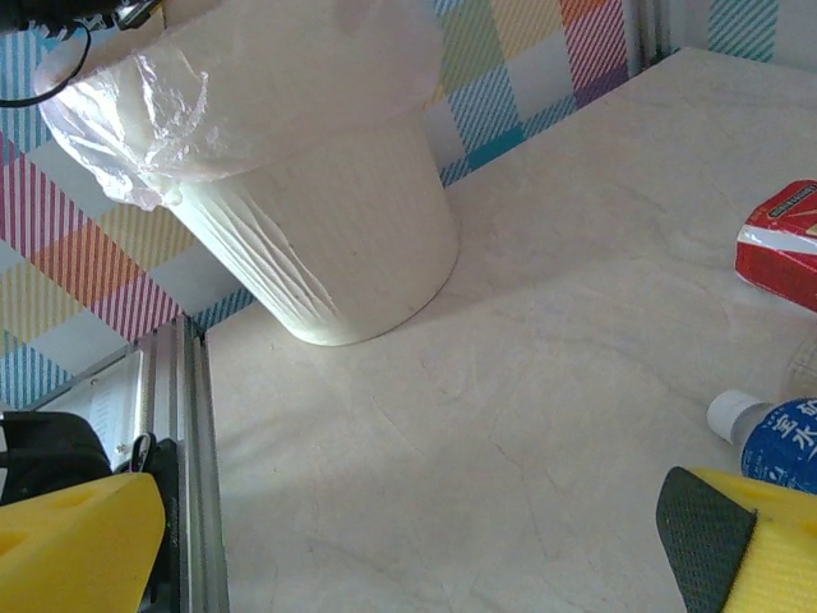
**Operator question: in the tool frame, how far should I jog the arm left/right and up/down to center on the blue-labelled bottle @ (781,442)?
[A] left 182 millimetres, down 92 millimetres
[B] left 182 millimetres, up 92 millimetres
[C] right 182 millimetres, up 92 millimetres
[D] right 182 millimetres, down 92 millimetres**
[D]

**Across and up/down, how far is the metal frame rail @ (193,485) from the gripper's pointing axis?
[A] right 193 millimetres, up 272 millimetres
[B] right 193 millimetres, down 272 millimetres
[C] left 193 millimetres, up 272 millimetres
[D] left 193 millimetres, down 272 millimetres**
[D]

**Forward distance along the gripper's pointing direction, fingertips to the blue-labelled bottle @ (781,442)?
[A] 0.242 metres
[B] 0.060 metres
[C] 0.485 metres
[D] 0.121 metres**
[D]

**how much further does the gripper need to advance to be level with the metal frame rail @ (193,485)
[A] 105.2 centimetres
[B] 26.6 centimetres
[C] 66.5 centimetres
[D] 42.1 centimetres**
[B]

